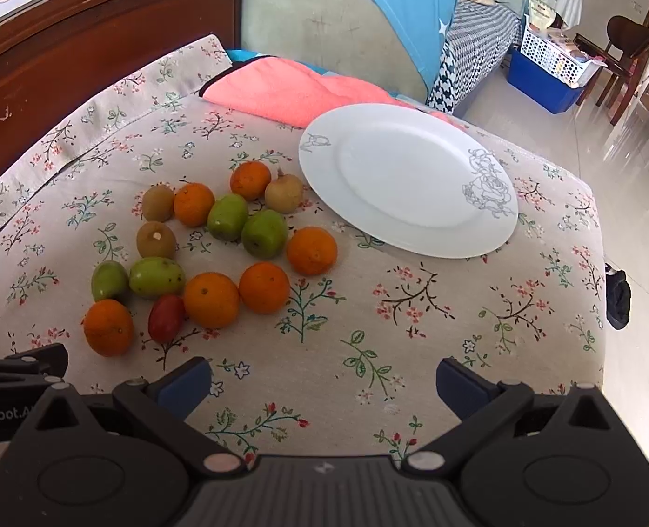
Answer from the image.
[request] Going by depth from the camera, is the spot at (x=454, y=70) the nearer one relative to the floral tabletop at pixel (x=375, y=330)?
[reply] No
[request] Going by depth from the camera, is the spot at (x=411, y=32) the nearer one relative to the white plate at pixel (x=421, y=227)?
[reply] No
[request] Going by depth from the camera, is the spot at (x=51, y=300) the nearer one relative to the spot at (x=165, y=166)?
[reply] Yes
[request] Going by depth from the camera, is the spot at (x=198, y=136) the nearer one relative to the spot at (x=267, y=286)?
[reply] No
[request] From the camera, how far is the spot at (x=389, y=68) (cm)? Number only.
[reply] 41.9
